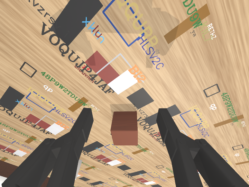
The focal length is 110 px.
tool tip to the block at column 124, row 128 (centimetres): 7.4
